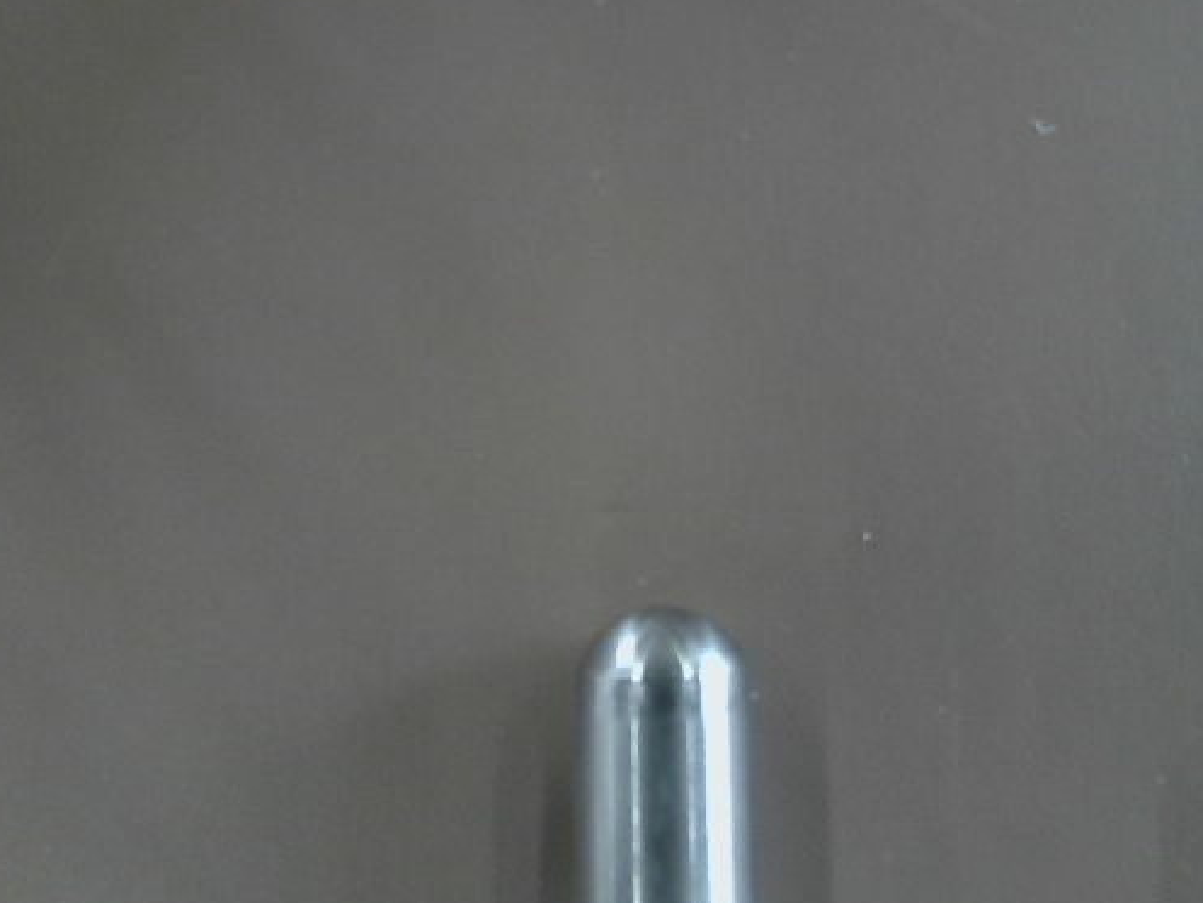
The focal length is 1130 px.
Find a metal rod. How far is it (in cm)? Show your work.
Location: (670, 782)
Edge pixels: (580, 797), (749, 793)
Apparent size = √((749 - 580)² + (797 - 793)²) = 169 px
True size ≈ 2.4 cm
Depth = focal length · true size / apparent size = 1130 · 2.4 / 169 = 16.0 cm
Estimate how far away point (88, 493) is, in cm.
17.3
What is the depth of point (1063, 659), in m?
0.165
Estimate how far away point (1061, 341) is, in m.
0.169
